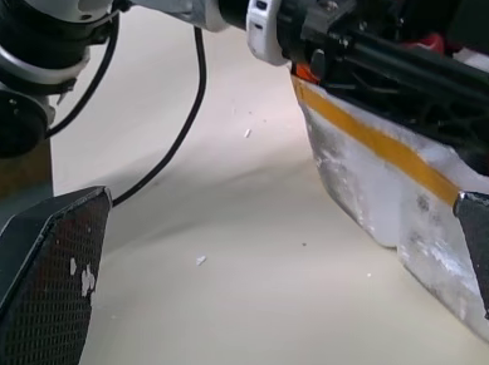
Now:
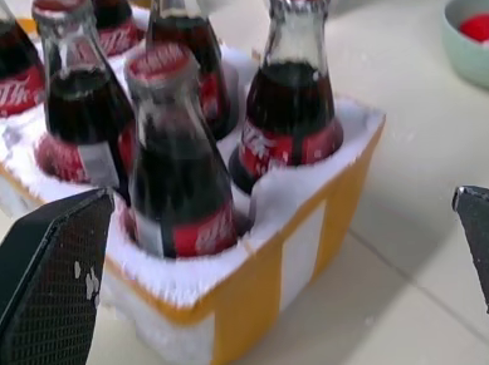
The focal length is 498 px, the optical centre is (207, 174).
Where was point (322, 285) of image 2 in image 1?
out of view
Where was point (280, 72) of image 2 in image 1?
moved
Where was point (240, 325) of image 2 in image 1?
out of view
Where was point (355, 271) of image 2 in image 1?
out of view
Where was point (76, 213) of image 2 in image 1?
on the gripper
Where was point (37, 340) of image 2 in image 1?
on the gripper
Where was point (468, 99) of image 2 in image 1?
out of view
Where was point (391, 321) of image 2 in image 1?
out of view
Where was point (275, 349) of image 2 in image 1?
out of view
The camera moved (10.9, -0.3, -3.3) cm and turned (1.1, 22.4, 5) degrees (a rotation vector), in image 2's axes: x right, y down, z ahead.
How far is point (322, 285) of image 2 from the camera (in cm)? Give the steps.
In image 1: out of view, so can't triangulate
Estimated depth: about 32.8 cm
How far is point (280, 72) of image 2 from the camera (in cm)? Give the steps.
In image 1: it moved, so can't triangulate
Estimated depth: about 24.2 cm
